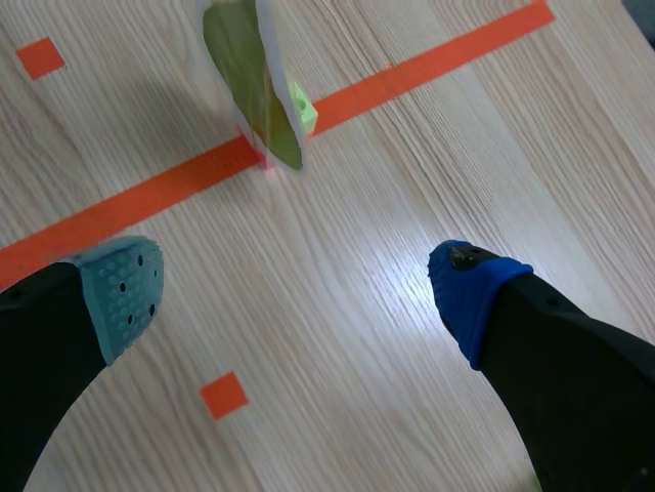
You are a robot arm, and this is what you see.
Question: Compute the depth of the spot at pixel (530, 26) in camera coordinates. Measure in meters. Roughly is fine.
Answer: About 0.31 m.

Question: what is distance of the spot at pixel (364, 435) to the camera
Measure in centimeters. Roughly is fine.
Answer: About 23 cm.

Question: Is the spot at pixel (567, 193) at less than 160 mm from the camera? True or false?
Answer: False.

